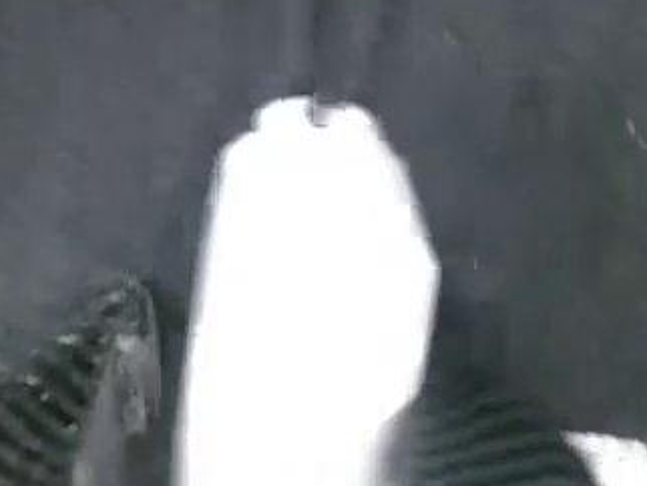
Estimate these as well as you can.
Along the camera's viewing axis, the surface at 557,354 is 4.7 inches out.
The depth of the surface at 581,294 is 4.6 inches.
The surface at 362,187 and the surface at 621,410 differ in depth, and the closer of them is the surface at 362,187.
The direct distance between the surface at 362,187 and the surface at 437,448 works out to 1.1 inches.
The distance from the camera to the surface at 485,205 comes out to 4.3 inches.
